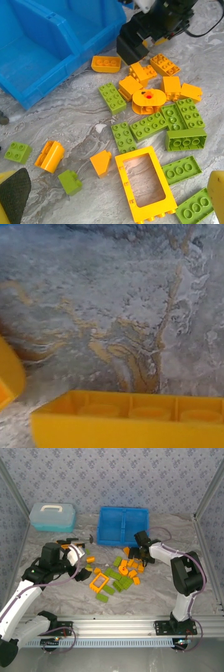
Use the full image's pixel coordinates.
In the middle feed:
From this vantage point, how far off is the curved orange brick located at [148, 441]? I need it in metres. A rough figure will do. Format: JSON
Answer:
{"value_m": 0.08}
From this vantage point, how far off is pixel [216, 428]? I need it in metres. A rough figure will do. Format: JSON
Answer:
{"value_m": 0.08}
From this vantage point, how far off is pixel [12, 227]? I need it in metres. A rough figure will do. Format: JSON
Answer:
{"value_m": 0.12}
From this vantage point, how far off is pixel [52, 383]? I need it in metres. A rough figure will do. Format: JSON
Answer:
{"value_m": 0.12}
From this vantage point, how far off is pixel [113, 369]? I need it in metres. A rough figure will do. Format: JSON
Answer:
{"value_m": 0.12}
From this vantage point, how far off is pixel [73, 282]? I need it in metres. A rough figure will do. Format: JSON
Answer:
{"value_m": 0.12}
